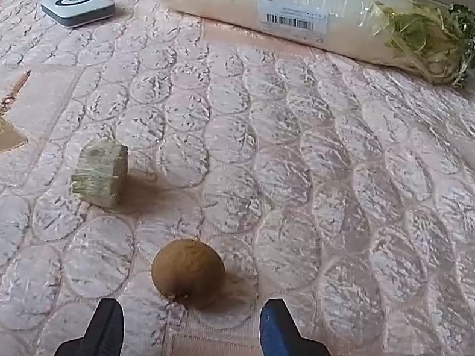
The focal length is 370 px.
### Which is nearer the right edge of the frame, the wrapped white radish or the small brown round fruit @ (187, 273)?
the wrapped white radish

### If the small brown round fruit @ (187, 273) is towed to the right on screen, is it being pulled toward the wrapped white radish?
yes

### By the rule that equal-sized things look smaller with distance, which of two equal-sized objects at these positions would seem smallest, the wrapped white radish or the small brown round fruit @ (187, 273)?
the wrapped white radish

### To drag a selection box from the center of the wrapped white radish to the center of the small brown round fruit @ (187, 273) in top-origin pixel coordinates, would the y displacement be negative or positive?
positive

